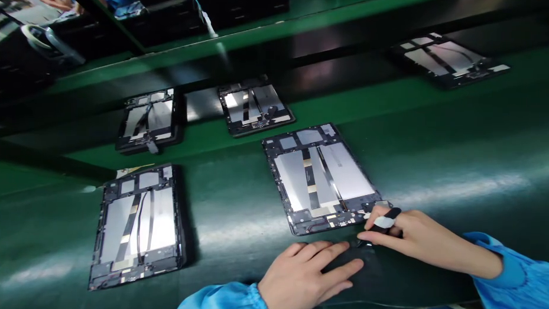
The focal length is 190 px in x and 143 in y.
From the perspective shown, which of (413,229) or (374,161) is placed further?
(374,161)

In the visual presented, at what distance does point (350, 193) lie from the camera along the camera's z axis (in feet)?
0.95

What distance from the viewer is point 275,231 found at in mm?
307

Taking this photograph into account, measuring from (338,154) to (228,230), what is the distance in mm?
264

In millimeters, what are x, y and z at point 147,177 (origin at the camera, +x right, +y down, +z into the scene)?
(-258, 63, 390)

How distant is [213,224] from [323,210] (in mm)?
200

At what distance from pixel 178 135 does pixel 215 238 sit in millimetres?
321

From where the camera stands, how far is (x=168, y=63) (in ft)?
2.44

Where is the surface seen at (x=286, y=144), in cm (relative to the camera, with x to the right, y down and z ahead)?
(2.4, -2.5, 37.3)

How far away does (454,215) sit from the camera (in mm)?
273

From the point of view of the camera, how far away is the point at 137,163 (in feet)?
1.51

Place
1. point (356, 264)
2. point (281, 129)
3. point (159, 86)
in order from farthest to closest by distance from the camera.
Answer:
1. point (159, 86)
2. point (281, 129)
3. point (356, 264)

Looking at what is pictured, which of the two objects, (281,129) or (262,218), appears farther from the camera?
(281,129)

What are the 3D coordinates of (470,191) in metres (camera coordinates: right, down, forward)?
(0.313, 0.078, 0.287)

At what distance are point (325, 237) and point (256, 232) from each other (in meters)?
0.11

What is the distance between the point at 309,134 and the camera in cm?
37.7

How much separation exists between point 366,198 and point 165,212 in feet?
1.14

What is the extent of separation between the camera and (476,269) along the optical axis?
0.19m

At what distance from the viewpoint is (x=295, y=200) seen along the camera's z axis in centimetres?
30.8

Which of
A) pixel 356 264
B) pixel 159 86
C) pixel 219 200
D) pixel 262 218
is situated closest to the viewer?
pixel 356 264

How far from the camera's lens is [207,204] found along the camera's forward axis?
0.36 meters

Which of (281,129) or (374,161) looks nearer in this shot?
(374,161)

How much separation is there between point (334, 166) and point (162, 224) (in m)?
0.33
